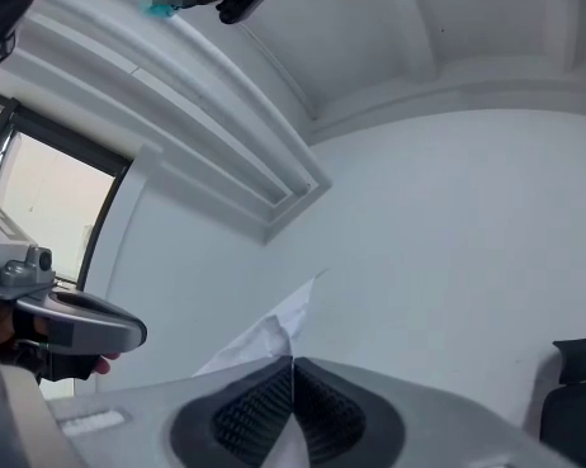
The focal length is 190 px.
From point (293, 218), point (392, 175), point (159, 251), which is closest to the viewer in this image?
point (159, 251)

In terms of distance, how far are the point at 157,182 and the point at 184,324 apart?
2.716ft

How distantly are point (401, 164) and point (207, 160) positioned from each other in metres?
1.238

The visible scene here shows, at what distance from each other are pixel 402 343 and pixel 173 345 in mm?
1218

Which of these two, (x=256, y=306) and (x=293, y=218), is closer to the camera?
(x=256, y=306)

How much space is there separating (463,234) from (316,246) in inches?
32.90

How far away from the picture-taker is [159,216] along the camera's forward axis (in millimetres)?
932

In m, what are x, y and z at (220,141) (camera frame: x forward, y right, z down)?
(1.145, -0.455, -0.598)

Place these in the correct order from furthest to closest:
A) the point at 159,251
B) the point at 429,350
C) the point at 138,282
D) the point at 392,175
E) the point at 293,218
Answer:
the point at 293,218
the point at 392,175
the point at 159,251
the point at 138,282
the point at 429,350

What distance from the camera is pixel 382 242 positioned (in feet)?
3.287

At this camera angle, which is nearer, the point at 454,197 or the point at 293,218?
the point at 454,197

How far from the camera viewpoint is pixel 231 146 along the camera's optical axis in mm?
1186

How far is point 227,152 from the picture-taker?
1238 millimetres

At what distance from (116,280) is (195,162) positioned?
823mm

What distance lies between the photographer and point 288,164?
1.320 meters

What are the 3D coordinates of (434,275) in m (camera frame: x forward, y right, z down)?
(0.778, 0.669, 0.178)

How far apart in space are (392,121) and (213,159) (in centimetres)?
135.9

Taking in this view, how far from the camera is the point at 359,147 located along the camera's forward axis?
1.404m

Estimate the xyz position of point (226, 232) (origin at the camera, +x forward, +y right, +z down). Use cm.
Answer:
(129.0, -45.8, -1.5)

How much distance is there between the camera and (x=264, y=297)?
1.323 metres

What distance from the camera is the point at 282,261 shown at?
1368 mm

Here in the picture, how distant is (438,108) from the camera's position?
126.6 centimetres
